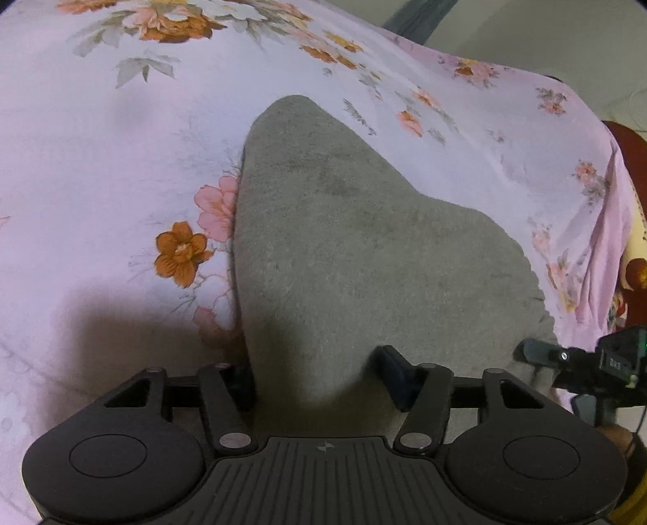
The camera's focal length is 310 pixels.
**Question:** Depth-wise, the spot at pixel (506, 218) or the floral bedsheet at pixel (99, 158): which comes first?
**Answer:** the floral bedsheet at pixel (99, 158)

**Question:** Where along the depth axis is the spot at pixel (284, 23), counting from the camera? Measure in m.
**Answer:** approximately 0.398 m

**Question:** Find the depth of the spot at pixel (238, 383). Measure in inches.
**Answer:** approximately 3.9 in

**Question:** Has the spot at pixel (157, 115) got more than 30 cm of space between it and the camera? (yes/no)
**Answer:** no

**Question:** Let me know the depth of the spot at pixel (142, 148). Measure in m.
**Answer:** approximately 0.157 m

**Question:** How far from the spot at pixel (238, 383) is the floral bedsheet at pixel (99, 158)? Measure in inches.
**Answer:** approximately 5.9 in

